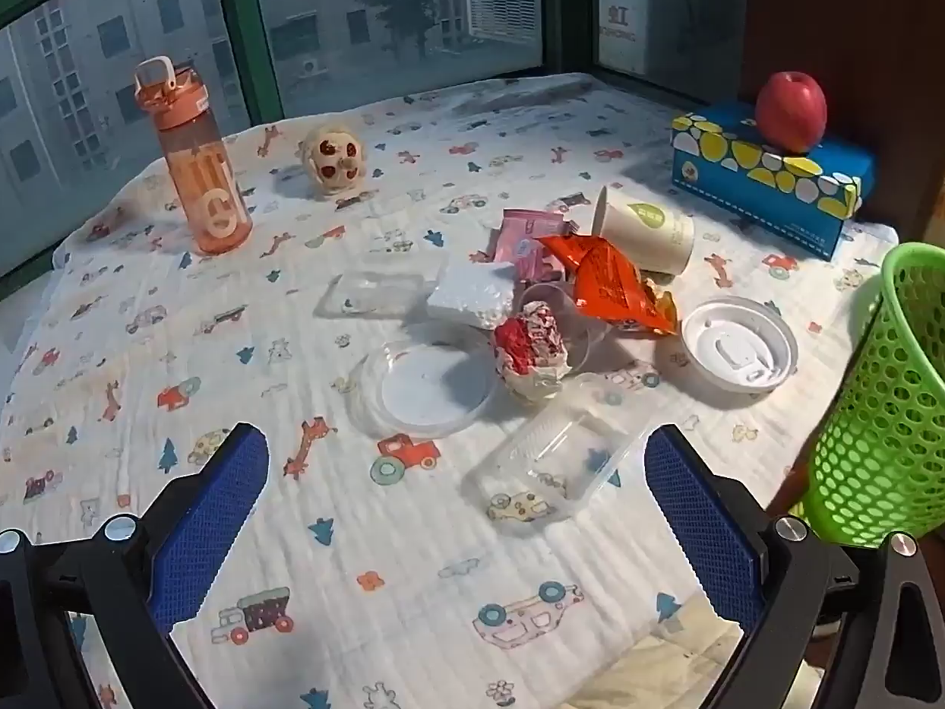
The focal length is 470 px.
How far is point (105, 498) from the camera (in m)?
0.258
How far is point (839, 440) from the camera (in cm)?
32.2
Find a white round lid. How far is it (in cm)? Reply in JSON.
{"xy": [739, 343], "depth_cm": 30.7}
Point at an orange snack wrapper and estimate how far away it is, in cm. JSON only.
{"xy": [614, 280], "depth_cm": 30.0}
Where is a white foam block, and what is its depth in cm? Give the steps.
Location: (473, 292)
Edge pixels: (430, 292), (514, 297)
Size in pixels = sqrt((514 - 430)^2 + (297 - 292)^2) = 84 px
Physical size: about 6.5 cm
Depth = focal length * physical size / size in pixels = 470 * 6.5 / 84 = 36.4 cm
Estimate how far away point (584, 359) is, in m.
0.295
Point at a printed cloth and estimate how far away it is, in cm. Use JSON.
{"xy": [378, 581], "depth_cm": 21.9}
